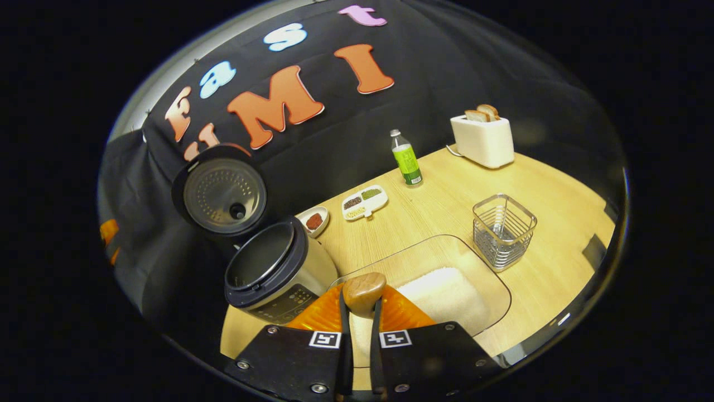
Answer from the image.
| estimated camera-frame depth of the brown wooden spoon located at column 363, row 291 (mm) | 106 |
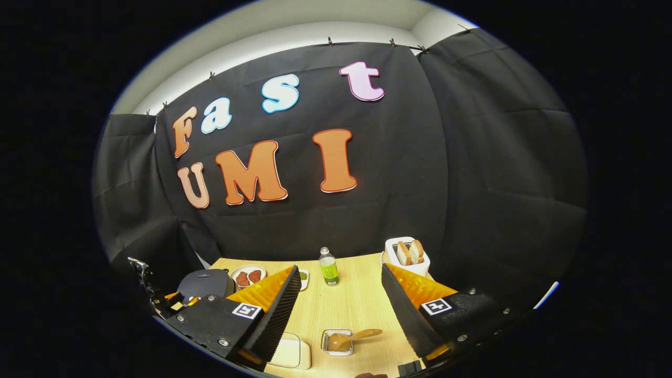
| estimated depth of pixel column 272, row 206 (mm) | 780 |
